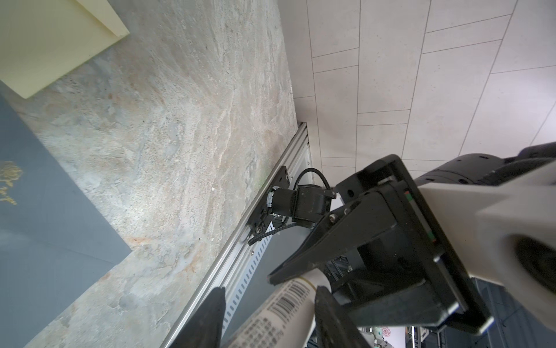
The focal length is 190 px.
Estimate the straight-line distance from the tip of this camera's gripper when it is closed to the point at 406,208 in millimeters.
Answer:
91

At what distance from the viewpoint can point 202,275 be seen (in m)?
0.327

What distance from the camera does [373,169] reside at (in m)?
0.133

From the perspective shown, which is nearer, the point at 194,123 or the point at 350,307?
the point at 350,307

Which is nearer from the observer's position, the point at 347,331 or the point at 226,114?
the point at 347,331

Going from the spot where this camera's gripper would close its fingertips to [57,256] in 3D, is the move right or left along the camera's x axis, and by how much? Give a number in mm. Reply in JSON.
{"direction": "left", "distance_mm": 184}

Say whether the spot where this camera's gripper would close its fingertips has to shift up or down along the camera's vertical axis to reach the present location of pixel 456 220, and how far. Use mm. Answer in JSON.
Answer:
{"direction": "up", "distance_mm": 35}

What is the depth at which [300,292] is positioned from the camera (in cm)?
9.8

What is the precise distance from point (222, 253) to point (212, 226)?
6.0 cm

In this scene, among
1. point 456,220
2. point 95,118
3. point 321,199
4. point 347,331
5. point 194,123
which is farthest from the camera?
point 321,199

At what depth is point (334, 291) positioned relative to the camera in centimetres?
13.6

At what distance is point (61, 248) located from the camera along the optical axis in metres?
0.171

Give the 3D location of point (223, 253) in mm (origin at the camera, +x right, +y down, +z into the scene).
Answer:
(-83, 118, 364)

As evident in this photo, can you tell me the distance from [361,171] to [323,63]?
519mm

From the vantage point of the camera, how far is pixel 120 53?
7.83 inches

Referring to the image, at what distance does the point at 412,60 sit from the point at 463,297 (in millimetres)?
544

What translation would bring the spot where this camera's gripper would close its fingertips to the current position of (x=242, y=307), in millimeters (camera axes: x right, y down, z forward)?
(-56, 202, 336)

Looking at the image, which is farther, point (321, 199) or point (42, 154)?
point (321, 199)

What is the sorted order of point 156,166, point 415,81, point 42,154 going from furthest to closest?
point 415,81 → point 156,166 → point 42,154

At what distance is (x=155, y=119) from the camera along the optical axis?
235 millimetres

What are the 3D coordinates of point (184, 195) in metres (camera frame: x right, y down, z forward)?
(-0.121, 0.013, 0.280)

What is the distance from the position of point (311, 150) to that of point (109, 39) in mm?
638

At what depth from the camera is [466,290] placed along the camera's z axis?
0.106 metres

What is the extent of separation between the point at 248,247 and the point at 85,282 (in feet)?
0.901

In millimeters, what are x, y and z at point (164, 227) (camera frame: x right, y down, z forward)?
(-138, 52, 258)

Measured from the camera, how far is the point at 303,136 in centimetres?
65.8

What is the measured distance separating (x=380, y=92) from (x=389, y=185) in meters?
0.532
